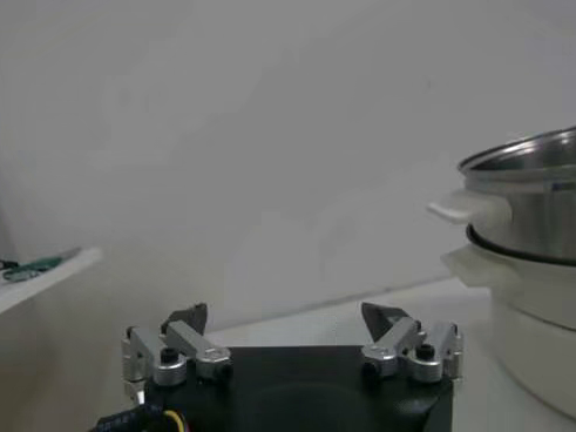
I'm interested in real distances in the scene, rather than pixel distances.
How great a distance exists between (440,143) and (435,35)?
167 millimetres

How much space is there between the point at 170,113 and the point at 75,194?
9.00 inches

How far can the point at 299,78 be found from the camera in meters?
0.630

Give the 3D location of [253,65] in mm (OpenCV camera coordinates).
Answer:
(-56, -245, 627)

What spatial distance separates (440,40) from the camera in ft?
2.026

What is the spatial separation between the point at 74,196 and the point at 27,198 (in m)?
0.090

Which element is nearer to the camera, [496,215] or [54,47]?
[496,215]

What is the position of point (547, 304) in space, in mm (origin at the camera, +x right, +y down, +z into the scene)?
(206, 71, 317)

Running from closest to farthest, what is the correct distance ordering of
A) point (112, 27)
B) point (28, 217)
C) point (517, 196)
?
point (517, 196)
point (112, 27)
point (28, 217)

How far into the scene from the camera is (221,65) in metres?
0.628

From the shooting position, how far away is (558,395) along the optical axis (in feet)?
1.090

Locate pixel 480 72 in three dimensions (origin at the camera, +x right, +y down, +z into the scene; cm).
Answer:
(30.3, -22.7, 62.6)

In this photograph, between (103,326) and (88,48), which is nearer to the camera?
(88,48)

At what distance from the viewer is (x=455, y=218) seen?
336mm

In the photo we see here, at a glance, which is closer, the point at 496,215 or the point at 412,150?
the point at 496,215

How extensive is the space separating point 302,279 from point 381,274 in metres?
0.140

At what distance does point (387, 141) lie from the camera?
2.122 ft

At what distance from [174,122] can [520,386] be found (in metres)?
0.592

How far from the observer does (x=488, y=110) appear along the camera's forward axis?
637mm

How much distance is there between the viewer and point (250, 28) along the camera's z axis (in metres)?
0.617

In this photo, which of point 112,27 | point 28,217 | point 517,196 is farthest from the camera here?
point 28,217

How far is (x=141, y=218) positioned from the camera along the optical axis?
26.58 inches

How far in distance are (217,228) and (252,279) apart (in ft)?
0.369
